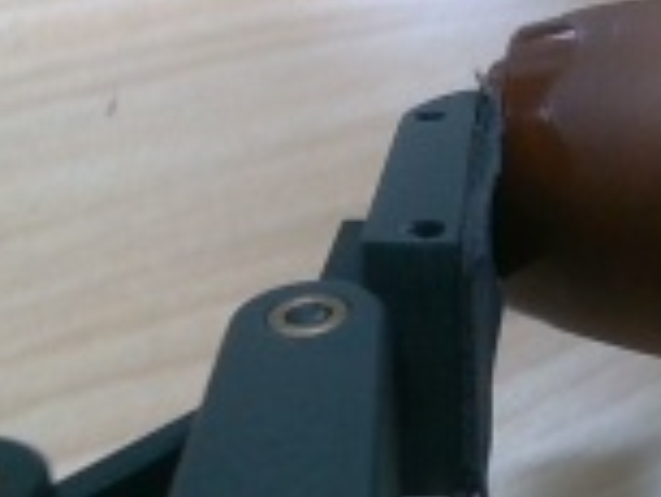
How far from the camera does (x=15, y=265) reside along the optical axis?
0.23m

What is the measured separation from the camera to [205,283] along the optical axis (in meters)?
0.21

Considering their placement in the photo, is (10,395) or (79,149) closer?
(10,395)

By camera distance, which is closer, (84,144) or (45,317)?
(45,317)

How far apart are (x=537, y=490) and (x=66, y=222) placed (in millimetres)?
123

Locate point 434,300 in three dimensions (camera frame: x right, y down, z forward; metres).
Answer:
(0.009, 0.004, 0.078)

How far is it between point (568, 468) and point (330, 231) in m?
0.08

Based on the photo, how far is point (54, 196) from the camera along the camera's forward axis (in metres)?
0.24

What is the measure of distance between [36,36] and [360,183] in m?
0.11

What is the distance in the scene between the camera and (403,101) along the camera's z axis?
0.778 feet

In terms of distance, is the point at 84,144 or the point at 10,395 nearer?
the point at 10,395

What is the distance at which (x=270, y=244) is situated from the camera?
218 millimetres

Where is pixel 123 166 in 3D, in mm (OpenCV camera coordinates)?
(-47, -20, 239)

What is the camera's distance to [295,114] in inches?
9.45

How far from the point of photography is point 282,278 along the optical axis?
212 millimetres

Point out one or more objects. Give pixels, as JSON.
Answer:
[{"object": "brown coffee capsule", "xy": [619, 175]}]

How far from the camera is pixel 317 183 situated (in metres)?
0.23

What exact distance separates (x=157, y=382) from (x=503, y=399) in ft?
0.23
